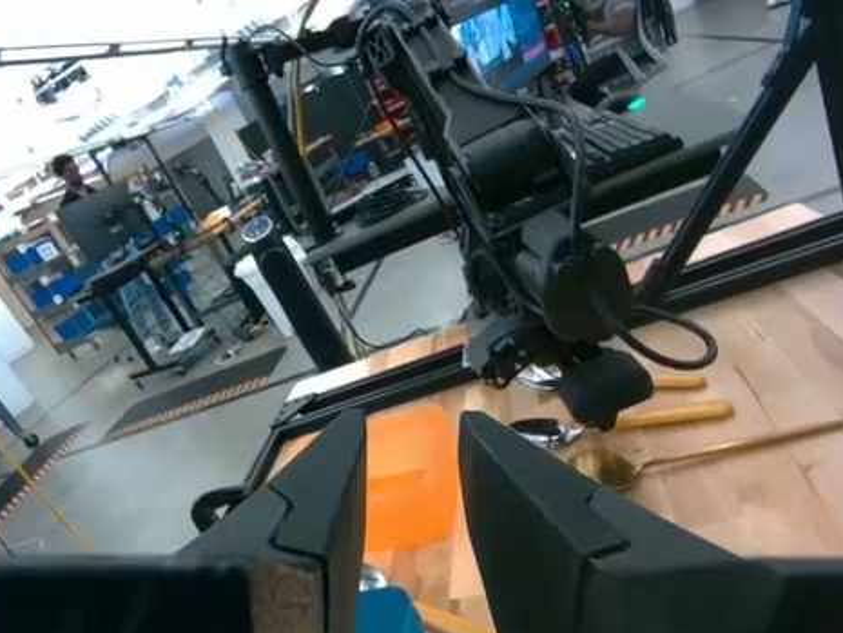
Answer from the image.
**Question:** What lateral correction lines the TCP up with the pale handle at pixel (744, 445)?
**Answer:** right 285 mm

**Question:** What lateral correction lines the TCP up with the spoon at pixel (599, 463)?
**Answer:** right 188 mm

**Question:** Which way, up or down in the wrist camera picture, should the jaws move so they point straight at the spoon at pixel (599, 463)?
**Answer:** down

**Question:** Distance the end effector must still advance to draw level with the pale handle at pixel (744, 445)?
**Answer:** 297 mm

